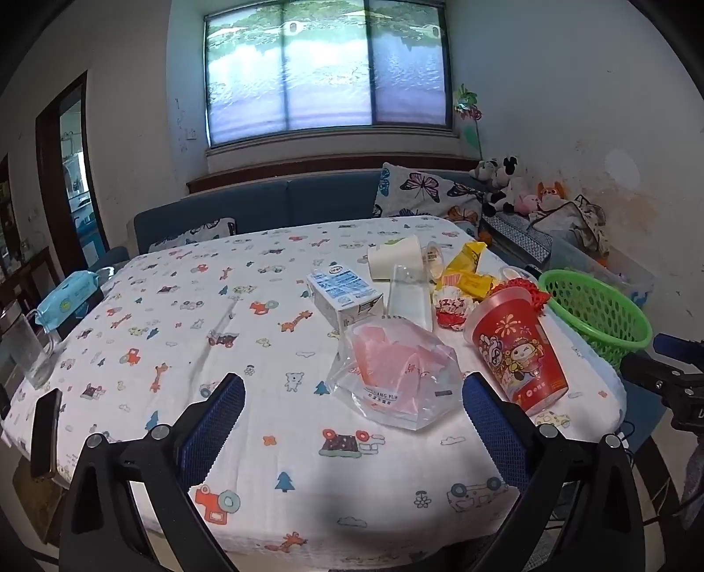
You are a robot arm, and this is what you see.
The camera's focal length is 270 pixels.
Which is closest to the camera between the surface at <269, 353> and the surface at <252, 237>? The surface at <269, 353>
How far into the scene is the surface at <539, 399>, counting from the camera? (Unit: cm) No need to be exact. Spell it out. Eighteen centimetres
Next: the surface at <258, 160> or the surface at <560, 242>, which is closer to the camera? The surface at <560, 242>
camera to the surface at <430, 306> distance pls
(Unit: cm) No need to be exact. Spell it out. Thirty-six centimetres
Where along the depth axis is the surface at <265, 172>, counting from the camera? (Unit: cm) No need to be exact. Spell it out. One hundred fifty-two centimetres
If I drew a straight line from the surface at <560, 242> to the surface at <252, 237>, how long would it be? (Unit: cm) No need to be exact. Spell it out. One hundred three centimetres
